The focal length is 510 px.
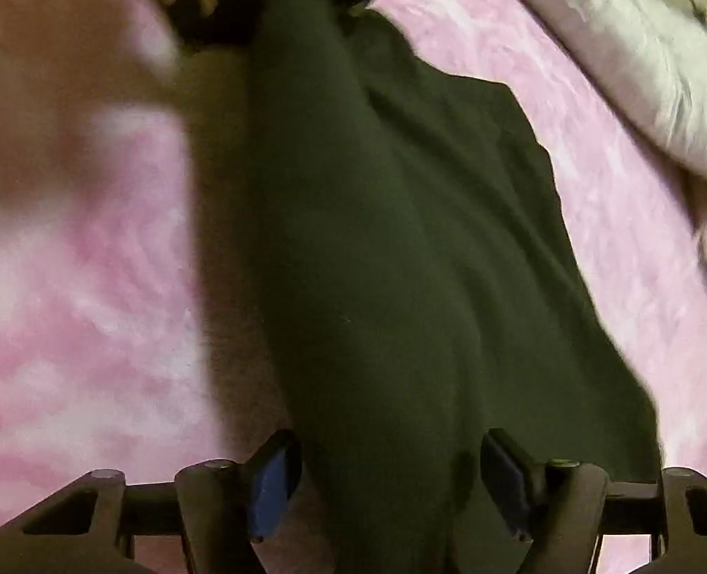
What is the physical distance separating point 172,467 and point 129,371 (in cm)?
3.3

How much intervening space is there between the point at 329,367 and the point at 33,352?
89 millimetres

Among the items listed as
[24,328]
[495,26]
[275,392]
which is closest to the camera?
[24,328]

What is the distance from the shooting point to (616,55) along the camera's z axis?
1.794 feet

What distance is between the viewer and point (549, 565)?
0.189ft

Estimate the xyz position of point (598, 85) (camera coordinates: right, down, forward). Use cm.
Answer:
(32.4, -27.5, 59.2)

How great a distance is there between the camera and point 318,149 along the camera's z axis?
148 mm

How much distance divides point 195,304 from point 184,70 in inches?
4.16

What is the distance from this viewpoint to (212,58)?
211mm

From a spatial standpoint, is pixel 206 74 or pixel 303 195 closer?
pixel 303 195

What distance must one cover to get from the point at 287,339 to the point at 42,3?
180 millimetres

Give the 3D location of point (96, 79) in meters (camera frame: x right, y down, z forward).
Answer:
(-0.101, -0.082, 0.171)

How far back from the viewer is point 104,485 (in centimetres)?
8.0

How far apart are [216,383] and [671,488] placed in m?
0.137

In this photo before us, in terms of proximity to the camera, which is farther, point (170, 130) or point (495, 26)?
point (495, 26)

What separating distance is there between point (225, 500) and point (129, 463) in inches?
2.90

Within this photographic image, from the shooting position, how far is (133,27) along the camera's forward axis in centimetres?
19.0

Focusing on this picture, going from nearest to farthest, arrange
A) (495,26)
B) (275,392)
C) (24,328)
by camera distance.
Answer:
(24,328) < (275,392) < (495,26)

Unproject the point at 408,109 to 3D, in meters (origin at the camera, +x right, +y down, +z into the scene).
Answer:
(0.024, -0.080, 0.220)

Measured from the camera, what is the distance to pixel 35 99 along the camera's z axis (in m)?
0.152

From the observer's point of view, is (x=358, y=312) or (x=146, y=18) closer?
(x=358, y=312)

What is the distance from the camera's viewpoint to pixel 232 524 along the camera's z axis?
72mm

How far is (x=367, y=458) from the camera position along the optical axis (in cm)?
12.5
